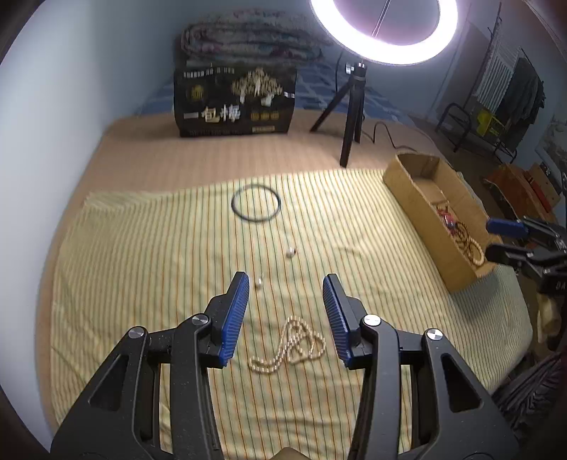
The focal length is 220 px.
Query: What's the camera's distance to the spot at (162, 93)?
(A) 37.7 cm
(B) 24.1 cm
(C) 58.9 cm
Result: (C) 58.9 cm
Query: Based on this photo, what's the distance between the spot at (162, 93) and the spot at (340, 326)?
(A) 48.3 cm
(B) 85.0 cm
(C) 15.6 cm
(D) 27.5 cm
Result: (B) 85.0 cm
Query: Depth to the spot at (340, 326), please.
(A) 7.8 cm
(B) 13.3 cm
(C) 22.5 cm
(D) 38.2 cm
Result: (A) 7.8 cm
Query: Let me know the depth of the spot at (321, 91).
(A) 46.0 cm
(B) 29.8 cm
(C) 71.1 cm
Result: (C) 71.1 cm
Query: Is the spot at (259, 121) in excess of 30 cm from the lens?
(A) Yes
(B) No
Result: (A) Yes
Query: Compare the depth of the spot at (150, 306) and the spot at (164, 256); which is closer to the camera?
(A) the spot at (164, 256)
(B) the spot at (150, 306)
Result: (B) the spot at (150, 306)
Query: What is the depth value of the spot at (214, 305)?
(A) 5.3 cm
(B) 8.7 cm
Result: (B) 8.7 cm
